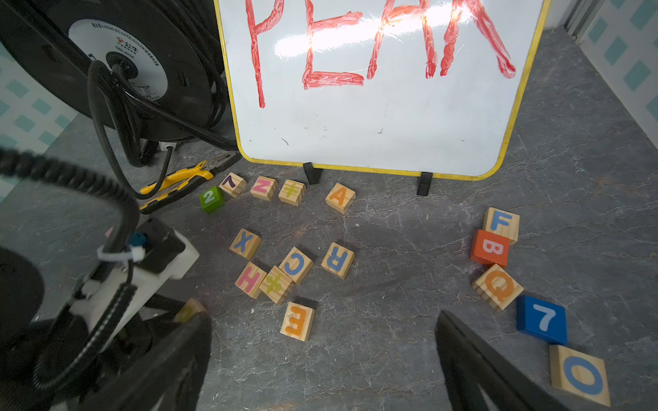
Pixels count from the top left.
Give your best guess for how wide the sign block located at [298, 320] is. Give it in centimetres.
Roughly 3.1 centimetres.
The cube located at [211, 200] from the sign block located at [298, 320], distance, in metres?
About 0.216 metres.
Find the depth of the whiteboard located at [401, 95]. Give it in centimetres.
Approximately 27.4 centimetres.
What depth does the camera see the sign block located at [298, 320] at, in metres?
Roughly 0.246 metres from the viewpoint.
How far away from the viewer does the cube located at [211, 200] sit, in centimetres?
35.3 centimetres, roughly.
